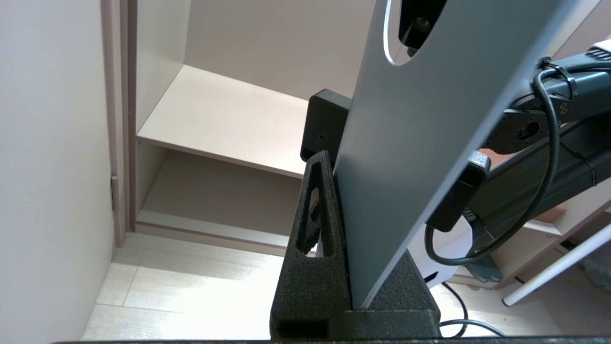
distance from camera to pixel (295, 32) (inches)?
About 42.1 inches
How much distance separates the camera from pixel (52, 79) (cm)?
About 44.3 centimetres
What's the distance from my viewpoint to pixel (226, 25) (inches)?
About 41.1 inches
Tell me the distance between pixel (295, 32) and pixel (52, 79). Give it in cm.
About 79.1 centimetres
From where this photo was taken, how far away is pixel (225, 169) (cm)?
About 125.6 centimetres
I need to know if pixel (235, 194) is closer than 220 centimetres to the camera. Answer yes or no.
Yes
